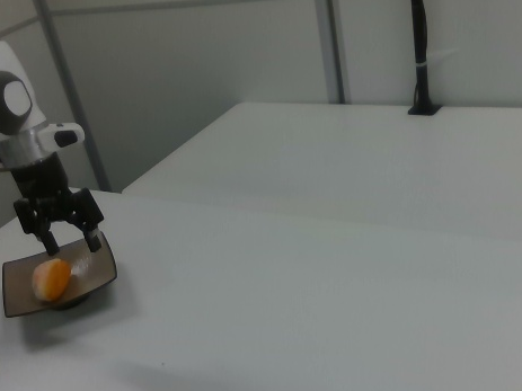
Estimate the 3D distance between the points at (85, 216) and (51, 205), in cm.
6.4
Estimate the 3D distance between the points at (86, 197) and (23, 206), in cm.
12.6
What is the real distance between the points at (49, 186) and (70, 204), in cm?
4.4
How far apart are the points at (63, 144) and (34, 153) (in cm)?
4.6
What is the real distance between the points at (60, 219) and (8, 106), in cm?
22.8
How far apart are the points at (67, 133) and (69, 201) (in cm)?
10.6
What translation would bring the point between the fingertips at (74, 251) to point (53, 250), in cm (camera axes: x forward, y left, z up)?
1.5, 4.1, 0.2
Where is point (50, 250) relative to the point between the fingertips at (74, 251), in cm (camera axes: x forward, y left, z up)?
0.8, 4.4, 0.2
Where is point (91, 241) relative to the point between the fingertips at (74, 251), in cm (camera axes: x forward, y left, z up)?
-3.6, -3.8, 1.6
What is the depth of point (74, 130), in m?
1.05
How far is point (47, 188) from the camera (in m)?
1.06
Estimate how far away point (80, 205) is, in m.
1.07
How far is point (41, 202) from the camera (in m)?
1.10
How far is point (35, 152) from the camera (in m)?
1.03
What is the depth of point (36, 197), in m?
1.06
